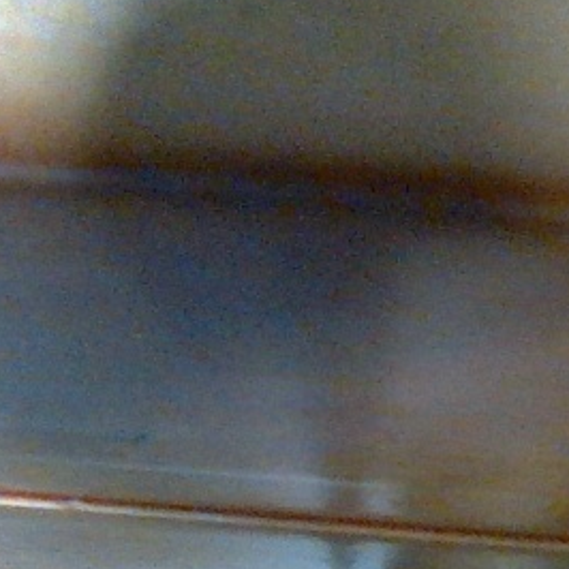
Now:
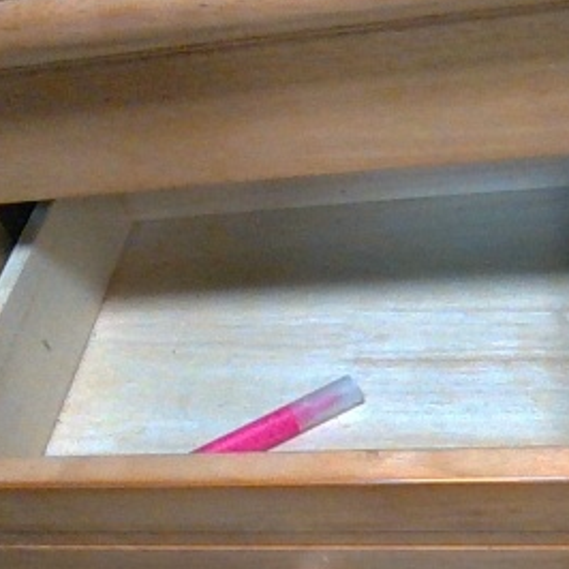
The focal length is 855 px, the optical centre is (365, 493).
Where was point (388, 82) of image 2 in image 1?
out of view
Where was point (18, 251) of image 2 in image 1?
out of view
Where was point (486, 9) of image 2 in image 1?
out of view
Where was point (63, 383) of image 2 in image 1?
out of view
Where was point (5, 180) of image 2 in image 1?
out of view
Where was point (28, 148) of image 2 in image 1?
out of view
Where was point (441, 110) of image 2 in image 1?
out of view
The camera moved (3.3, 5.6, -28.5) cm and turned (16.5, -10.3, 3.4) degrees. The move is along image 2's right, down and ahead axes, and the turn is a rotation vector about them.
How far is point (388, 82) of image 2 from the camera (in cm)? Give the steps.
In image 1: out of view, so can't triangulate
Depth: about 32.8 cm
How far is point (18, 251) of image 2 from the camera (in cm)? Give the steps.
In image 1: out of view, so can't triangulate
Depth: about 42.0 cm
